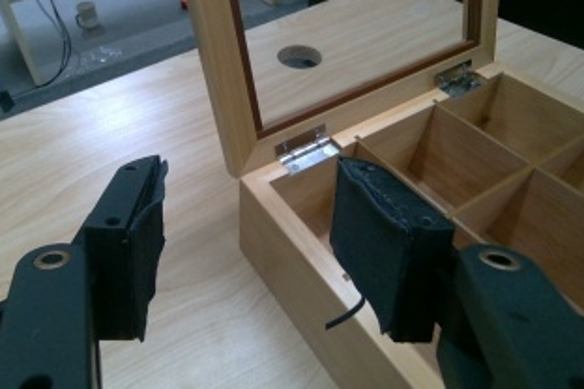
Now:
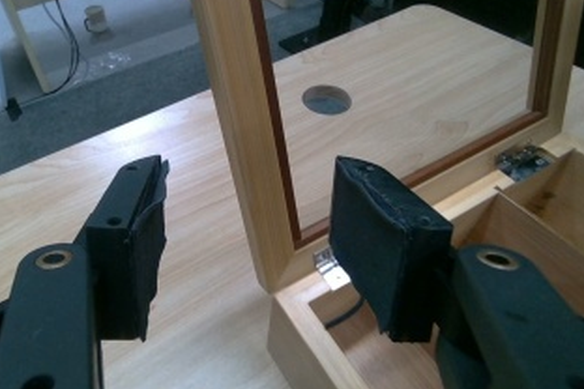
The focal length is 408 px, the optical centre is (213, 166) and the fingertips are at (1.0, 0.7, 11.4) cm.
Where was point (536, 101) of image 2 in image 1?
[469, 32]
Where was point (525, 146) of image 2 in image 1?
[462, 72]
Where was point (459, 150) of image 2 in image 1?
[401, 68]
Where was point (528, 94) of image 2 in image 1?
[463, 29]
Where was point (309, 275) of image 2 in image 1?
[272, 163]
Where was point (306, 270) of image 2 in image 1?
[268, 159]
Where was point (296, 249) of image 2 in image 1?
[259, 139]
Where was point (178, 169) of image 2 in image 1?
[163, 113]
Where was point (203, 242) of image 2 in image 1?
[185, 168]
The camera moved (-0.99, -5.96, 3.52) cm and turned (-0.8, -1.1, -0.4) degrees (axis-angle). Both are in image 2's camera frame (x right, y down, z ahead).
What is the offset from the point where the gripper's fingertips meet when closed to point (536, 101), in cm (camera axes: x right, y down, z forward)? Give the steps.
Match in image 1: (469, 32)
Lens distortion: small
Without the rotation = (469, 32) rotated by (0.8, 1.1, 0.4) degrees = (482, 26)
Shift in y = 26 - 101 = -75 px
Pixels from centre = 26 - 166 = -140 px
Depth = (focal length · move down - pixels from centre · move ahead) / shift = (408 · (-5.96) - (-140) · 3.52) / (-75) = (-2431.68 - (-492.8)) / (-75) = -1938.88 / (-75) = 25.9 cm
Right of the camera ≈ 20.8 cm
Down from the camera ≈ -4.2 cm
From the fingertips = (right, down, depth) - fingertips = (20.8, -4.2, 25.9) - (1.0, 0.7, 11.4) = (19.8, -4.9, 14.5) cm
Is that point where the fingertips would close? no
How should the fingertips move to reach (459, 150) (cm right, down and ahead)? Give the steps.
Match in image 1: (401, 68)
Lens distortion: small
Without the rotation = (401, 68) rotated by (0.8, 1.1, 0.4) degrees = (412, 62)
Shift in y = 62 - 150 = -88 px
Pixels from centre = 62 - 166 = -104 px
Depth = (focal length · move down - pixels from centre · move ahead) / shift = (408 · (-5.96) - (-104) · 3.52) / (-88) = (-2431.68 - (-366.08)) / (-88) = -2065.6 / (-88) = 23.5 cm
Right of the camera ≈ 14.4 cm
Down from the camera ≈ -0.9 cm
From the fingertips = (right, down, depth) - fingertips = (14.4, -0.9, 23.5) - (1.0, 0.7, 11.4) = (13.4, -1.6, 12.1) cm
Is that point where the fingertips would close? no
